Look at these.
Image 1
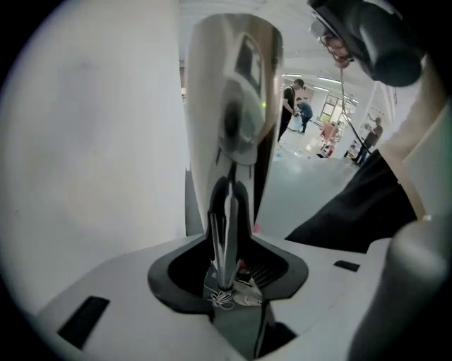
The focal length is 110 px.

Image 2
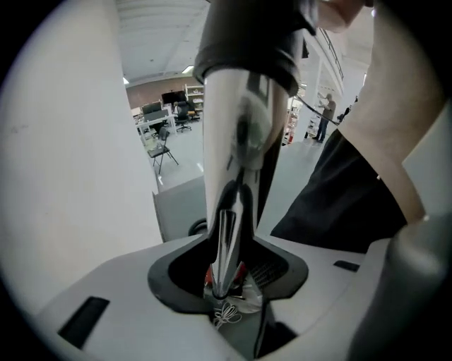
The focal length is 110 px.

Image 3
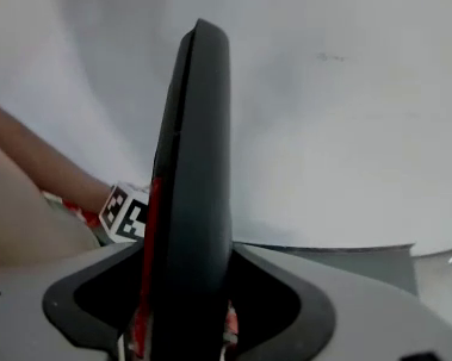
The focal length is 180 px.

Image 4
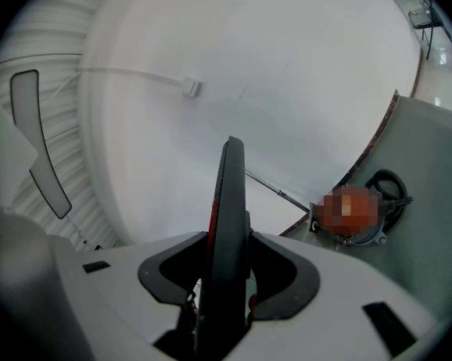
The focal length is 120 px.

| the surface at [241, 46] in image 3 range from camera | 327 mm |
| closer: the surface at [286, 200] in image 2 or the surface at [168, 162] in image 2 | the surface at [286, 200] in image 2 |
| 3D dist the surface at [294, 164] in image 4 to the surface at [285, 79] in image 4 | 524 mm |
